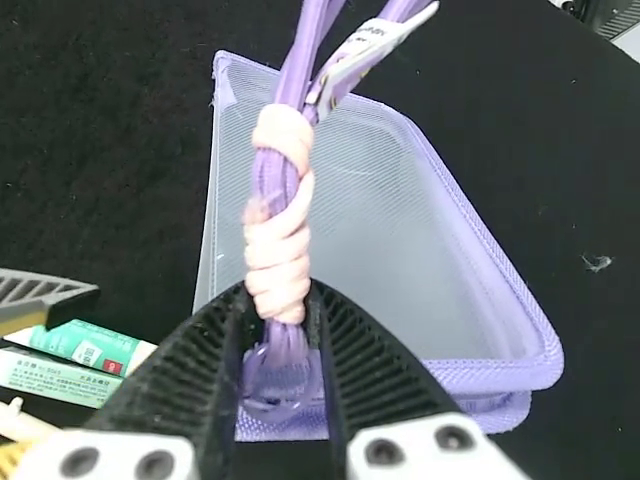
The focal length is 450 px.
Question: Please identify which of the spot at pixel (627,182) and the spot at pixel (72,173) is nearest the camera.
Answer: the spot at pixel (72,173)

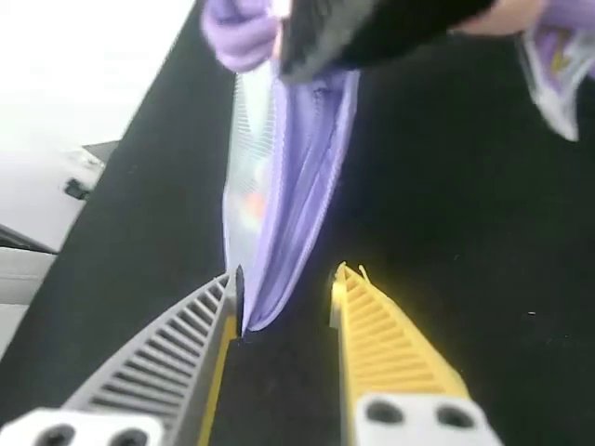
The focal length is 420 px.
Question: Please identify which of the spot at pixel (178,404) and the spot at pixel (419,349) is nearest the camera.
Answer: the spot at pixel (178,404)

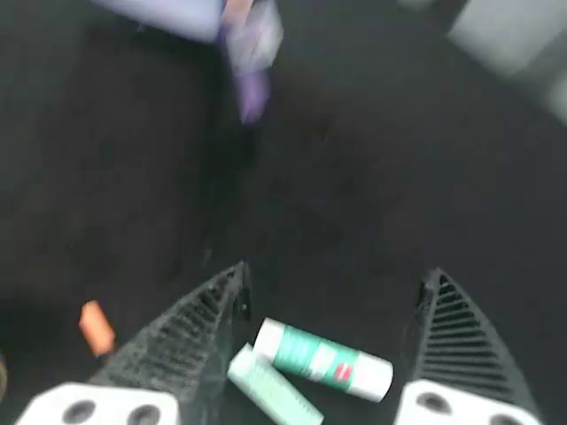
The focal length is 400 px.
Question: Please identify which of the spot at pixel (137,226) and the spot at pixel (339,19) is nearest the camera.
Answer: the spot at pixel (137,226)

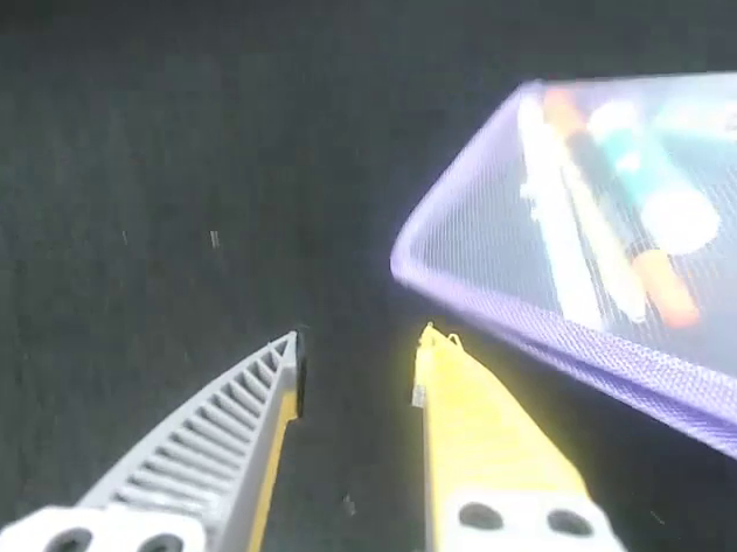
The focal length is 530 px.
Question: Please identify which of the spot at pixel (565,216) and the spot at pixel (221,105) is nearest the camera.
Answer: the spot at pixel (565,216)

